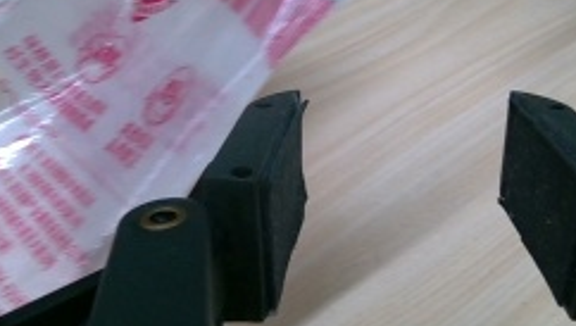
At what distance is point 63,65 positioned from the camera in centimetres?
17.6

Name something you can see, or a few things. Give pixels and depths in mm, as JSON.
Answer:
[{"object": "packet", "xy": [91, 86], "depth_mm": 175}]

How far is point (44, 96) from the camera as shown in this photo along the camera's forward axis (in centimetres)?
17.5

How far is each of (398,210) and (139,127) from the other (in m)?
0.097

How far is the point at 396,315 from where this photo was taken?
0.559 feet

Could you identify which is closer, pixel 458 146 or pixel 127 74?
pixel 127 74

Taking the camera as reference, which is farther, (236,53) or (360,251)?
(360,251)

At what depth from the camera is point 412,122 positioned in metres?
0.218

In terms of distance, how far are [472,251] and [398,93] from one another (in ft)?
0.263

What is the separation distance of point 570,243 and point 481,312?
0.102 metres

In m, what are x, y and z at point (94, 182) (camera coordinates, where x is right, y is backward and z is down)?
(-0.051, -0.147, 0.005)

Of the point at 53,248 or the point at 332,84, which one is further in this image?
the point at 332,84

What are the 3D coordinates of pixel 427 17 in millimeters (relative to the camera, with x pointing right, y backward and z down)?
(73, -258, -76)

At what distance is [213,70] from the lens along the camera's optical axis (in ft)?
0.478

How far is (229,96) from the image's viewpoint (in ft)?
0.456

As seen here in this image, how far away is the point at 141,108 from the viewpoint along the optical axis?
15.6cm

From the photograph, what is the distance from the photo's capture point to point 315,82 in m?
0.234

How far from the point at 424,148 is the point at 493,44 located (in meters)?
0.079
